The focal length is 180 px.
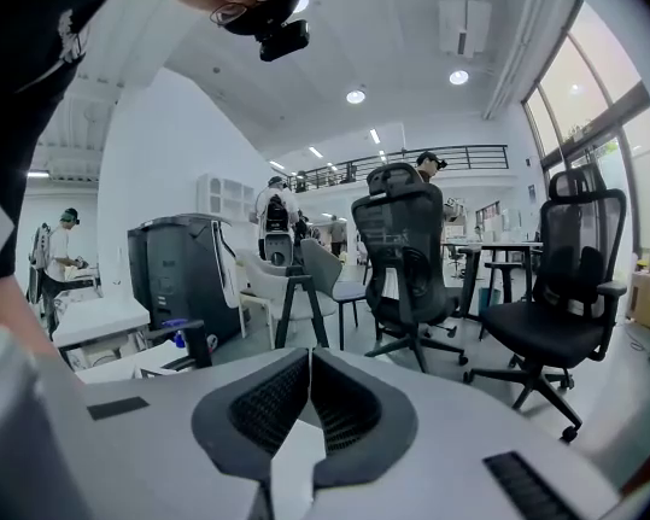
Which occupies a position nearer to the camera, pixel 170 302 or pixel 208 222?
pixel 170 302

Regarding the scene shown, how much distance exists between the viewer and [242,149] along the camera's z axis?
3.04 meters

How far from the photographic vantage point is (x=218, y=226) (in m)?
1.32

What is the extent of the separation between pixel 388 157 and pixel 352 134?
62.55 inches

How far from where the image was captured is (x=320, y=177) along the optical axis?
6.41 metres

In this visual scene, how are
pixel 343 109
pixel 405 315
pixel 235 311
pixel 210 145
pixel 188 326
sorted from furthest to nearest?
pixel 343 109 → pixel 210 145 → pixel 235 311 → pixel 405 315 → pixel 188 326

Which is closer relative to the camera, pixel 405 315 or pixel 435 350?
pixel 405 315

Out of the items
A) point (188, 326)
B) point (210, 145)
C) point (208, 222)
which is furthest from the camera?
point (210, 145)

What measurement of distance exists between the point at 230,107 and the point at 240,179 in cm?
391.0

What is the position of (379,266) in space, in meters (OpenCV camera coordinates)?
(0.298, 0.033, 0.989)

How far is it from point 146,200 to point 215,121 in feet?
6.30

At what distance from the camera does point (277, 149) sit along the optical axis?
6.49 metres

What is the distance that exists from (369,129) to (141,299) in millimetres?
6984

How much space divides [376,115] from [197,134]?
521.2 centimetres

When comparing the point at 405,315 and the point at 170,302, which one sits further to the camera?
the point at 170,302

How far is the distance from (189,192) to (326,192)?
452.5cm

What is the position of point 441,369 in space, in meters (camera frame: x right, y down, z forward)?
(0.716, 0.656, 0.916)

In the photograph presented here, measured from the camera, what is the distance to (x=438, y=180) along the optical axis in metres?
4.26

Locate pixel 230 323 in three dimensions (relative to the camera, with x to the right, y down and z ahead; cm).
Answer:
(-77.7, 53.6, 135.9)

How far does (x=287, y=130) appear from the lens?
583.1cm

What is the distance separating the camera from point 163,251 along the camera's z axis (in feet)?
3.31

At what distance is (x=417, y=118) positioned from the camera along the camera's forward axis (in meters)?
4.50

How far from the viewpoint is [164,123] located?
1609 mm
